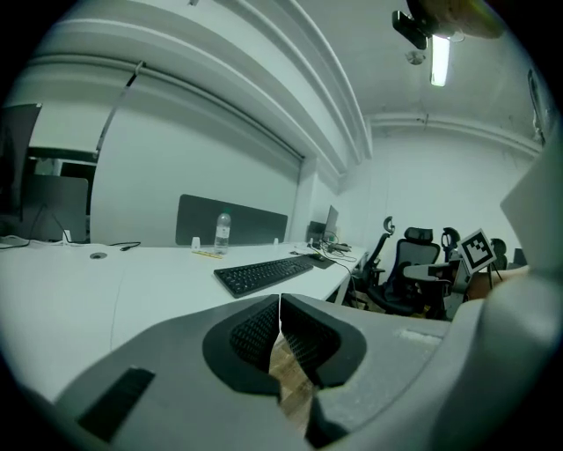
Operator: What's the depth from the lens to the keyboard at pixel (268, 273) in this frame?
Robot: about 45.5 centimetres
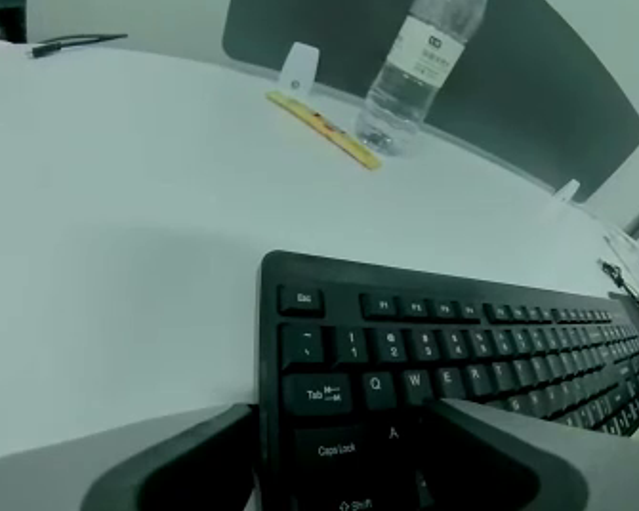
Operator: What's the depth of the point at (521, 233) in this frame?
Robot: about 30.4 centimetres
